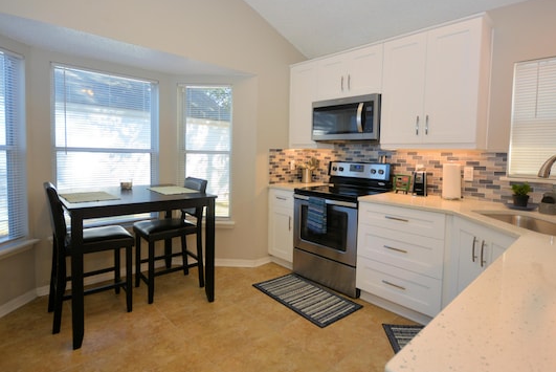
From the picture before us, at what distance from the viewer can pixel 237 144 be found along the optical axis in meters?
3.52

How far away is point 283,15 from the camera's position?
3304mm

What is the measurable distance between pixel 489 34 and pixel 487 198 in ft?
4.12

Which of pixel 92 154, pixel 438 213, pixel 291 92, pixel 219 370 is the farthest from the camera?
pixel 291 92

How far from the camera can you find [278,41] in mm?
3571

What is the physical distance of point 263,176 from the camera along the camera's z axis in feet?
11.8

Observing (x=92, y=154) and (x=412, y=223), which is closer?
(x=412, y=223)

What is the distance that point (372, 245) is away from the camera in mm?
2688

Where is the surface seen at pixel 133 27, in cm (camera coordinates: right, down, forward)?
(-116, -126, 250)

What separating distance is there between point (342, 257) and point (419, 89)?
156cm

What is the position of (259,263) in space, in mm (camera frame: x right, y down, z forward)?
(-220, 885, 3637)

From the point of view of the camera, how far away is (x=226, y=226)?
11.6ft

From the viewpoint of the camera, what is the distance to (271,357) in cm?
203

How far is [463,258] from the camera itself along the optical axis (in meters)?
2.16

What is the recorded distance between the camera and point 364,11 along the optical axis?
115 inches

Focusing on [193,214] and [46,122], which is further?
[193,214]

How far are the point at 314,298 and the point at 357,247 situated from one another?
59 centimetres

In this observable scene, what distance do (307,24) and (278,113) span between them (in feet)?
3.15

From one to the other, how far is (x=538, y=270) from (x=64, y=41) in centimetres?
317

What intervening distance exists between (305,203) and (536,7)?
2297 mm

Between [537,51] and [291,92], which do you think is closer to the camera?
[537,51]

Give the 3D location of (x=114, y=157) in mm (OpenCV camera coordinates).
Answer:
(-1639, -283, 3136)

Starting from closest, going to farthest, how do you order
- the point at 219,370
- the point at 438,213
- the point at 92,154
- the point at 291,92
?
the point at 219,370 < the point at 438,213 < the point at 92,154 < the point at 291,92
